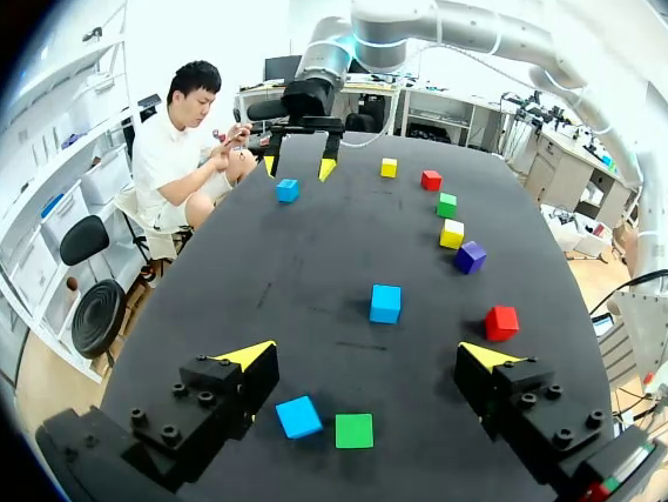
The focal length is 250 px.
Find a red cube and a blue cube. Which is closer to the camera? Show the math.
Red cube: at (501, 326), depth ~ 23.7 cm
Blue cube: at (386, 296), depth ~ 26.1 cm
Compare the depths: 23.7 < 26.1
Closer: red cube
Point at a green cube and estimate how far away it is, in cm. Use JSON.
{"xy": [352, 427], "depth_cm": 16.6}
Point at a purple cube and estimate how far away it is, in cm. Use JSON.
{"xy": [470, 256], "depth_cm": 31.2}
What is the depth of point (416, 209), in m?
0.43
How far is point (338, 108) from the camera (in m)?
2.49
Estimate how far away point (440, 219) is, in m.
0.42
